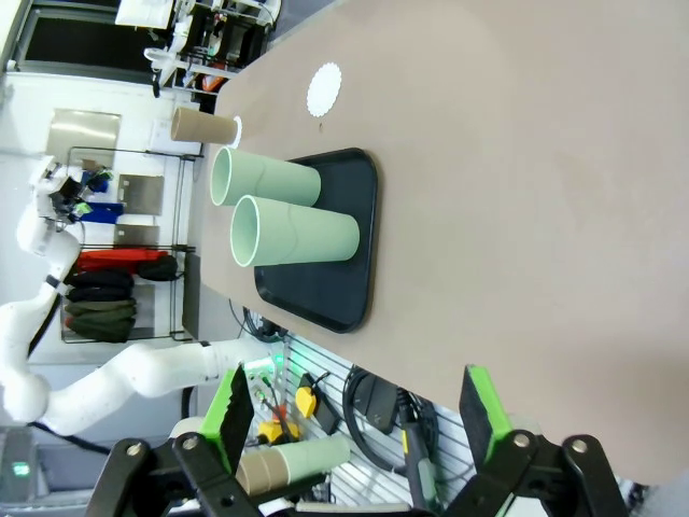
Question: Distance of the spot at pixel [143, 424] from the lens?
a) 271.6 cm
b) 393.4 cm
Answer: b

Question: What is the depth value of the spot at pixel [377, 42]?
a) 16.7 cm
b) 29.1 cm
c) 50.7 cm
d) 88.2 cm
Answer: c

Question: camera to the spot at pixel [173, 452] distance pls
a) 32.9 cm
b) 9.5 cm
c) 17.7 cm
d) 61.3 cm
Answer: b

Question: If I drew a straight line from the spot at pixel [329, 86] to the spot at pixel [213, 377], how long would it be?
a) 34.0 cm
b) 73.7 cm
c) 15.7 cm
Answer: b

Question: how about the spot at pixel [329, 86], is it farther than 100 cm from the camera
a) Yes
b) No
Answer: b

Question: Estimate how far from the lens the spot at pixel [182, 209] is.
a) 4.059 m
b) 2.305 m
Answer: a

